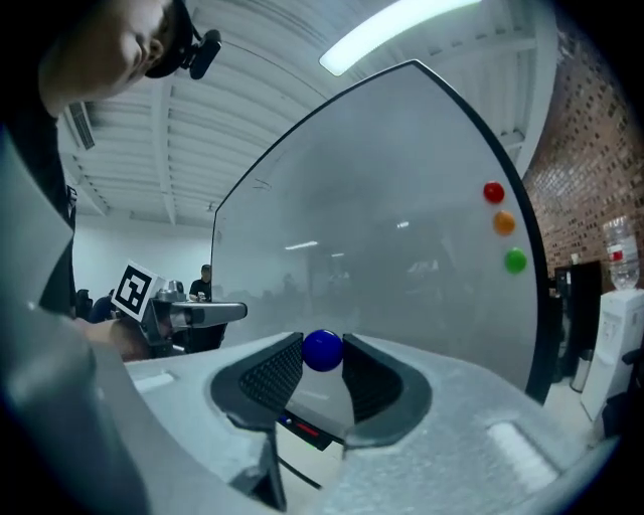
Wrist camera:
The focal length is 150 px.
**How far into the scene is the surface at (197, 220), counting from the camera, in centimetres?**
300.9 cm, roughly.

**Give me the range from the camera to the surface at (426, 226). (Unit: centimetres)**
Approximately 18.7 cm.

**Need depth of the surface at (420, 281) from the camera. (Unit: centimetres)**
About 18.7 cm from the camera.

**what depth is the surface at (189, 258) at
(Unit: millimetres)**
2809 mm.

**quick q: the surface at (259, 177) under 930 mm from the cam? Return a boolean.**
true

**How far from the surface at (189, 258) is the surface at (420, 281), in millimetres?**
Looks like 4103 mm.

